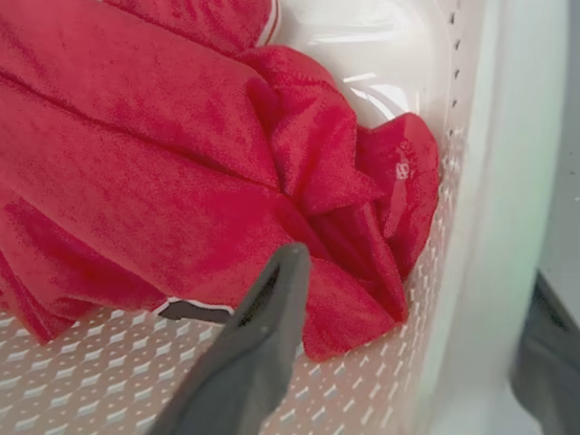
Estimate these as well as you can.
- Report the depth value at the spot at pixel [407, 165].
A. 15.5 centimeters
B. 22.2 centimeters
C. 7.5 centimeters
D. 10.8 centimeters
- B
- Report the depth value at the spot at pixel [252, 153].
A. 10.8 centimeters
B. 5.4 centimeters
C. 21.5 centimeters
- C
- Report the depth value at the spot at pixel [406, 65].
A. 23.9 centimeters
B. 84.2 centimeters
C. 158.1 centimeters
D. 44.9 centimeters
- A
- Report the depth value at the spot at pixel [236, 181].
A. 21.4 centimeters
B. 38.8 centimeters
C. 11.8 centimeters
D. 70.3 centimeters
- A
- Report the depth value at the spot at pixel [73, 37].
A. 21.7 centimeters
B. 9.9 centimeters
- A
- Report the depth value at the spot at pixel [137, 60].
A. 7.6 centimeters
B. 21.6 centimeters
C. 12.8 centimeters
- B
